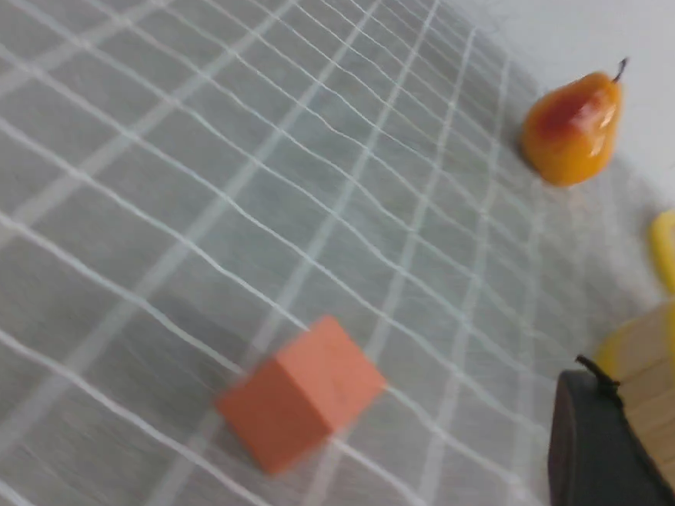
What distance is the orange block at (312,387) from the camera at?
22.4 cm

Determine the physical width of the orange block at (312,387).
3.1 cm

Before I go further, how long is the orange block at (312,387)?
5.0 cm

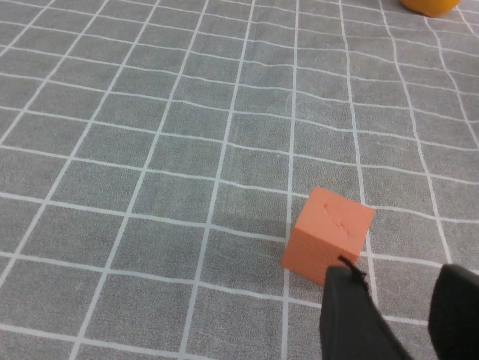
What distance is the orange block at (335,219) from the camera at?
23.0 cm

